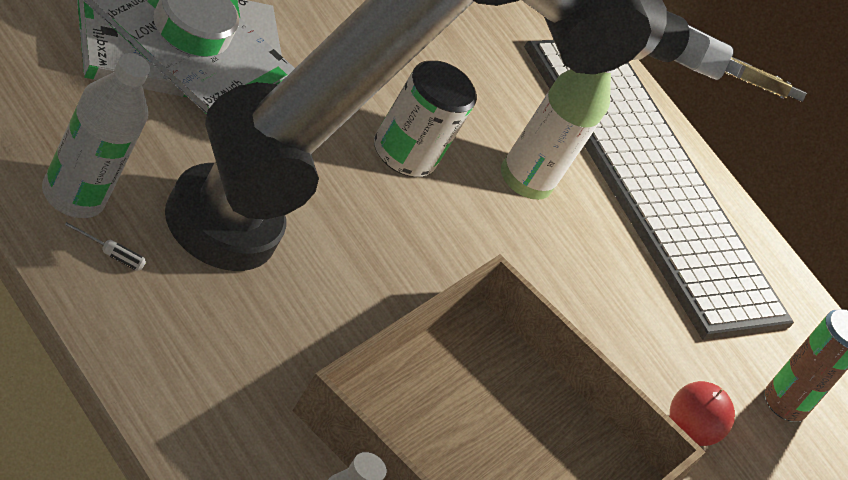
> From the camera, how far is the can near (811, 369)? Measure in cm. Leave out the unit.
239
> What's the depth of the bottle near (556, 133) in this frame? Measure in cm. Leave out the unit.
245
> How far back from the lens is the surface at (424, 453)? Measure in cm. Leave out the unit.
219
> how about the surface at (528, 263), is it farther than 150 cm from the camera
yep
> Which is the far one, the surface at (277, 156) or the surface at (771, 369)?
surface at (771, 369)
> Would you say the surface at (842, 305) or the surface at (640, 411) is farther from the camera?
surface at (842, 305)
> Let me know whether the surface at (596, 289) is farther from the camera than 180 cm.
yep
